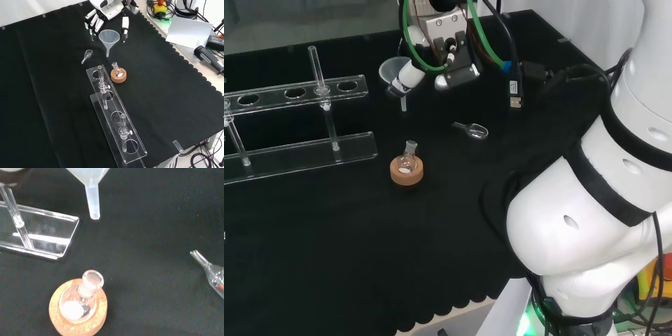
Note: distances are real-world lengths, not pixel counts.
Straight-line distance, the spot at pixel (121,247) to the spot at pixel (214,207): 23.9 centimeters.
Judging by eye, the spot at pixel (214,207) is 47.1 centimeters from the camera.
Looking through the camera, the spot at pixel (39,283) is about 34.1 centimeters away.
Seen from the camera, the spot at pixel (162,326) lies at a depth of 31.3 centimeters.
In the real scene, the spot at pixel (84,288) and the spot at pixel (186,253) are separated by 22.3 centimeters, point to point.
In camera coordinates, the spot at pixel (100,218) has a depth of 43.2 centimeters.
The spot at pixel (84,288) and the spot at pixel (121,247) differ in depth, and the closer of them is the spot at pixel (84,288).
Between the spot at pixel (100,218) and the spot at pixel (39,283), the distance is 17.6 centimeters.
